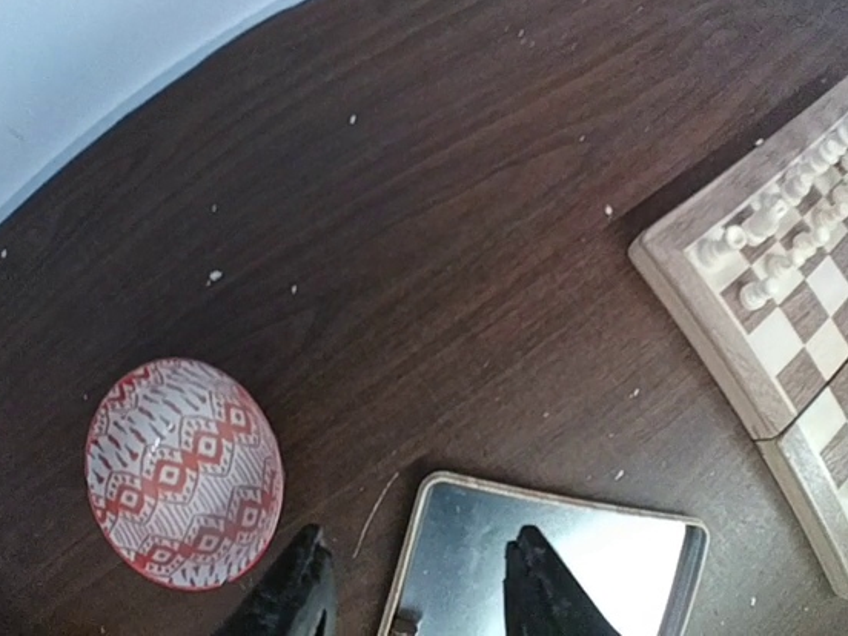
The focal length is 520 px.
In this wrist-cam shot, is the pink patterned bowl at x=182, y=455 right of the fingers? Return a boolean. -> False
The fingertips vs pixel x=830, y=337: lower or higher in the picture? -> Lower
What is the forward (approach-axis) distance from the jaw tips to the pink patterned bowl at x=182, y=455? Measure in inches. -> 5.6 inches
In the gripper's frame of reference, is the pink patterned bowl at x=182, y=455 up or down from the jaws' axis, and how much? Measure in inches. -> Down by 4.7 inches
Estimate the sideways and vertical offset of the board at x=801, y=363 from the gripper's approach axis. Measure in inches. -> Right by 8.9 inches, down by 2.3 inches
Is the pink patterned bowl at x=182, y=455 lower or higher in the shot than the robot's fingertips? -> Higher
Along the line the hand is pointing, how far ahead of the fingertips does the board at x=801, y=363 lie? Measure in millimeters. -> 142 millimeters
